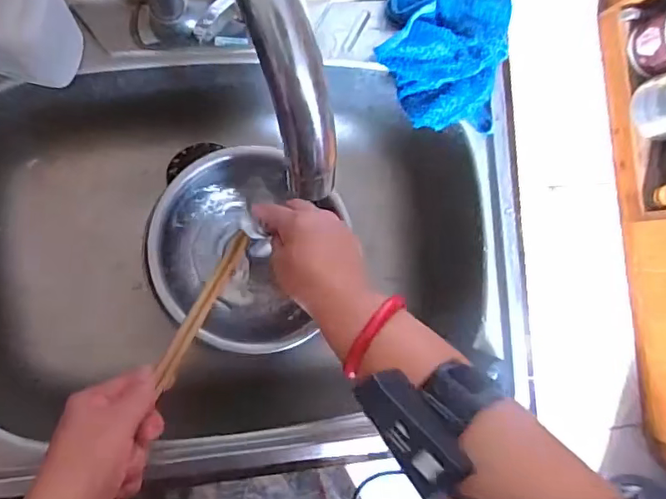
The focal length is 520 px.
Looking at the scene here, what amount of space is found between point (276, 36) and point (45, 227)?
0.428 meters

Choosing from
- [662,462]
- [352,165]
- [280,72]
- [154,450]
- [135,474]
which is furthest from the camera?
[662,462]

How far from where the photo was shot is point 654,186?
49.29 inches

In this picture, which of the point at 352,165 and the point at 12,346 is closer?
the point at 12,346

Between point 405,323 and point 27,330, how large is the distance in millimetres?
387

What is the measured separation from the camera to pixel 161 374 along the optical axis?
38.8 centimetres

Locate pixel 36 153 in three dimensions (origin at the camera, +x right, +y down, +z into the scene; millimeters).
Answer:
(-299, -96, 485)

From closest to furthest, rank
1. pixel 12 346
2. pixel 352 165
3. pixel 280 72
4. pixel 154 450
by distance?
1. pixel 280 72
2. pixel 154 450
3. pixel 12 346
4. pixel 352 165

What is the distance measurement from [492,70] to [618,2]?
1.028 meters

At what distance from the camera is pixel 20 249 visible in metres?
0.492

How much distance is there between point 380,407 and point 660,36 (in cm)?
121.3

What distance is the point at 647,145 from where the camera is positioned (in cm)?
124.2

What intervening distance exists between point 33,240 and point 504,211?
0.461 meters

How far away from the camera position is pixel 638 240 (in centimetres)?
127.8

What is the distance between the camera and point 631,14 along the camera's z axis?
4.061ft

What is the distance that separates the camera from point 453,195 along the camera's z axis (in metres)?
0.520

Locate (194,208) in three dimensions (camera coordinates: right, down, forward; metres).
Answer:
(-0.132, -0.039, 0.477)

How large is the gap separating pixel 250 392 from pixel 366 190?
0.263 meters

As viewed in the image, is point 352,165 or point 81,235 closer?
point 81,235

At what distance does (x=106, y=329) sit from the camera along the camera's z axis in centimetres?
55.4

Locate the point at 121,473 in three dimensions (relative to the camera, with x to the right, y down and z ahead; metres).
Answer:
(-0.137, 0.145, 0.323)

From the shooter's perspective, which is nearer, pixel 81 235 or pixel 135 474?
pixel 135 474

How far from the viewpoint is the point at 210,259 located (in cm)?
49.5
